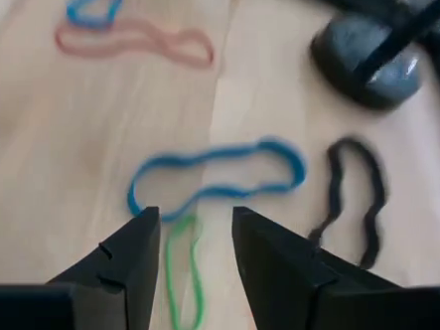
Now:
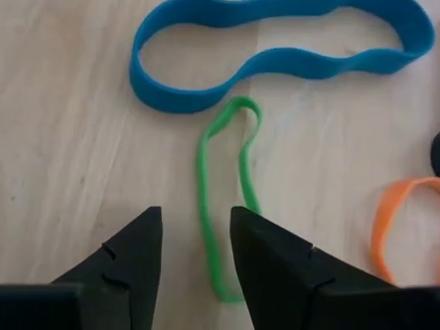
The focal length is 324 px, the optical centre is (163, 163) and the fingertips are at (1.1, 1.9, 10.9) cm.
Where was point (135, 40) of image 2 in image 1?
[132, 184]
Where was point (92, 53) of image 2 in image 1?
[105, 187]
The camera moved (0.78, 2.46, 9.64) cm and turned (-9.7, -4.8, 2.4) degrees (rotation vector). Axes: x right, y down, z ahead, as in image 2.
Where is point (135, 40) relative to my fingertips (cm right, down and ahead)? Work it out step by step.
Same point in image 1: (132, 184)
Lens distortion: small
Without the rotation = (132, 184) rotated by (9.7, 4.8, -2.4) degrees = (159, 130)
Parallax in y = 130 - 40 = 90 px
Pixels from centre = 130 - 163 = -33 px
Depth = (focal length · move down - pixels from centre · move ahead) / parallax = (324 · 2.46 - (-33) · 9.64) / 90 = (797.04 - (-318.12)) / 90 = 1115.16 / 90 = 12.4 cm
Right of the camera = (x - centre x) · depth / focal length = (135 - 163) · 12.4 / 324 = -1.1 cm
Down from the camera = (y - centre y) · depth / focal length = (40 - 163) · 12.4 / 324 = -4.7 cm
Offset = (right, down, depth) - fingertips = (-1.1, -4.7, 12.4) - (1.1, 1.9, 10.9) = (-2.2, -6.6, 1.5) cm
Would closing now pinch that exact spot? no
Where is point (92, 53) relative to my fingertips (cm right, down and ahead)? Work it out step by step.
Same point in image 1: (105, 187)
Lens distortion: small
Without the rotation = (105, 187) rotated by (9.7, 4.8, -2.4) degrees = (133, 134)
Parallax in y = 134 - 53 = 81 px
Pixels from centre = 134 - 163 = -29 px
Depth = (focal length · move down - pixels from centre · move ahead) / parallax = (324 · 2.46 - (-29) · 9.64) / 81 = (797.04 - (-279.56)) / 81 = 1076.6 / 81 = 13.3 cm
Right of the camera = (x - centre x) · depth / focal length = (92 - 163) · 13.3 / 324 = -2.9 cm
Down from the camera = (y - centre y) · depth / focal length = (53 - 163) · 13.3 / 324 = -4.5 cm
Offset = (right, down, depth) - fingertips = (-2.9, -4.5, 13.3) - (1.1, 1.9, 10.9) = (-4.0, -6.4, 2.4) cm
Would closing now pinch that exact spot? no
